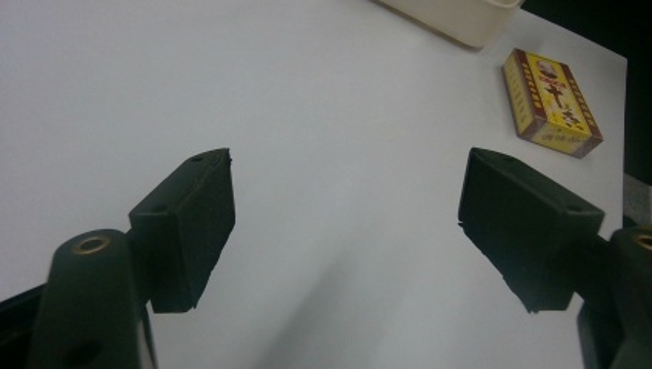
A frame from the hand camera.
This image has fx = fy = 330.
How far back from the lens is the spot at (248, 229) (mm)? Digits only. 172
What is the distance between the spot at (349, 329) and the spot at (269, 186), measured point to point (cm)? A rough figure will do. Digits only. 9
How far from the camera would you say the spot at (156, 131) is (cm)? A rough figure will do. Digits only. 20
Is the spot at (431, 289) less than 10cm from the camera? No
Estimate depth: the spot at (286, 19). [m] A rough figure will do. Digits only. 0.32
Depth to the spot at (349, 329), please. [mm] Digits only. 152
